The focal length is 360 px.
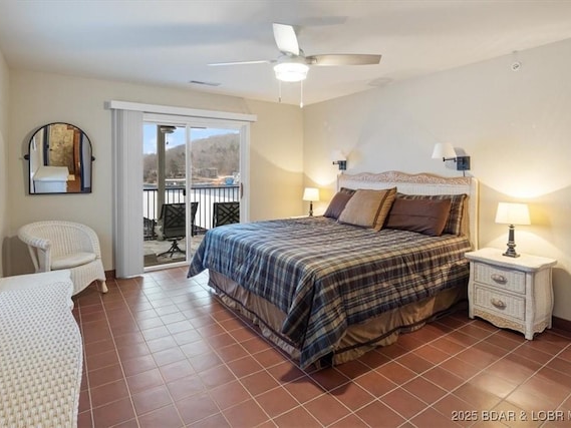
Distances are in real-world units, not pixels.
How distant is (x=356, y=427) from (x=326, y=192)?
13.0 feet

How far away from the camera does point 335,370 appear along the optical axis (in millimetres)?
2413

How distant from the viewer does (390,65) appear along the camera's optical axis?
11.9ft

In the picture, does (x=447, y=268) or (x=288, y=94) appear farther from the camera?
(x=288, y=94)

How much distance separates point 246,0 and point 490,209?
2909mm

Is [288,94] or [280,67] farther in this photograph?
[288,94]

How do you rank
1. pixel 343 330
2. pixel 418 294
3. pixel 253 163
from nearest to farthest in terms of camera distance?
pixel 343 330 → pixel 418 294 → pixel 253 163

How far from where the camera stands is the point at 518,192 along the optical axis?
332cm

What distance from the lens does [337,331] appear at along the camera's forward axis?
2294 mm

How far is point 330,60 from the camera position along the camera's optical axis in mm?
2633

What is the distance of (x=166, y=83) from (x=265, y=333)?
3247 mm

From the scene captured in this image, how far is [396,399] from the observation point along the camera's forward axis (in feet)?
6.90

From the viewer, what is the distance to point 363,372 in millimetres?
2392

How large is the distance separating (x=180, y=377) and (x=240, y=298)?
1091 millimetres

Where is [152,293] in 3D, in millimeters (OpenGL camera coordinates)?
(-1460, -866, -3840)

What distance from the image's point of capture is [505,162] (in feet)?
11.2

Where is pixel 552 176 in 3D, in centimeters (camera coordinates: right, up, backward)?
(226, 31, -309)

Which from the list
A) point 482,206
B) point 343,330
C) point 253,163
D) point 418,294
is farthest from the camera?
point 253,163

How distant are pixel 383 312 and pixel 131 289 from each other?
279 cm

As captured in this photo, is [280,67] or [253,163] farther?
[253,163]

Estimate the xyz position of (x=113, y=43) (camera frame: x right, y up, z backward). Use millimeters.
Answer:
(-1469, 1459, -2996)

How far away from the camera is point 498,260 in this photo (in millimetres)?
3047

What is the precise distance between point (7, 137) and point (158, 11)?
2421 millimetres
